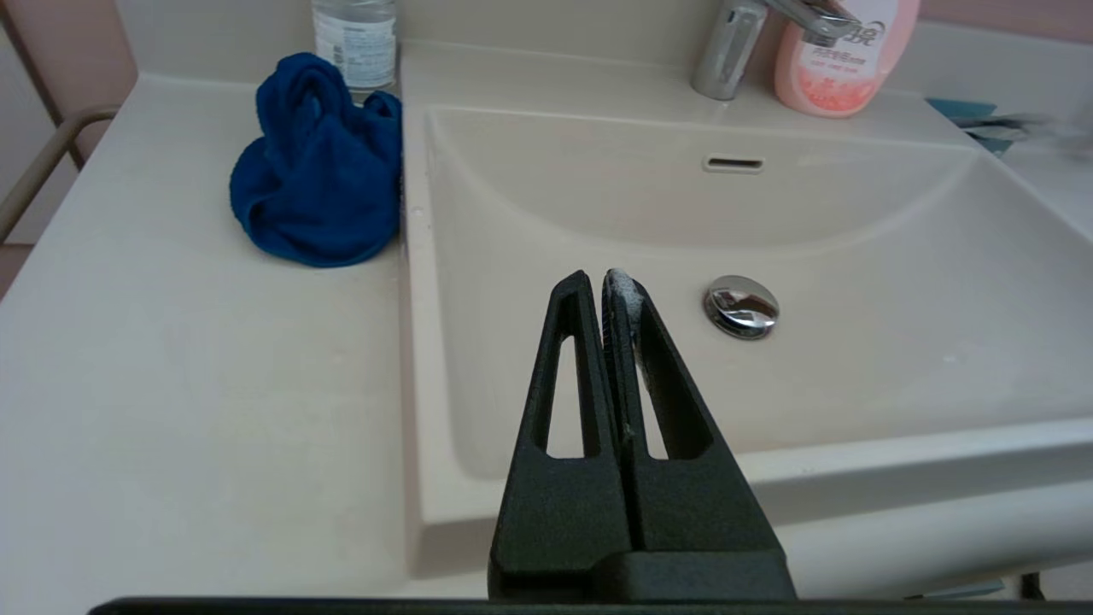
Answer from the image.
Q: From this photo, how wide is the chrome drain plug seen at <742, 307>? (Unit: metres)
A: around 0.068 metres
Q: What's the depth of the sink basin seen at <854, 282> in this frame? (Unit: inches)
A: around 21.6 inches
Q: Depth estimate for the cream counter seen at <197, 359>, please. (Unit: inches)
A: around 12.3 inches
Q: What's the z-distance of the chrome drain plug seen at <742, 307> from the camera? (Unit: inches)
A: around 19.8 inches
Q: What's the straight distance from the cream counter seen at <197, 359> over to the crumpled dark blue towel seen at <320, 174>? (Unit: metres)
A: around 0.137 metres
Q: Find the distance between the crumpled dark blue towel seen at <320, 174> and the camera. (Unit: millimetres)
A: around 362 millimetres
